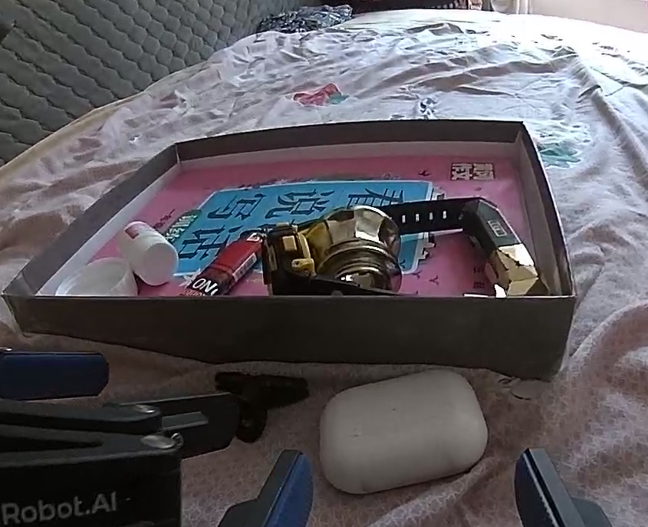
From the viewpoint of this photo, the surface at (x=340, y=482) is 14.6 centimeters away.
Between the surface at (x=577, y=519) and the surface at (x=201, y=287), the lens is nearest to the surface at (x=577, y=519).
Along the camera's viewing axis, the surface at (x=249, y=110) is 56.3 centimeters out.
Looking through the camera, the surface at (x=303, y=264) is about 18.2 centimeters away.
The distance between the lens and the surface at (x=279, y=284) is 18.5 centimeters.
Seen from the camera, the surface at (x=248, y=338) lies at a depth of 19.3 centimeters.
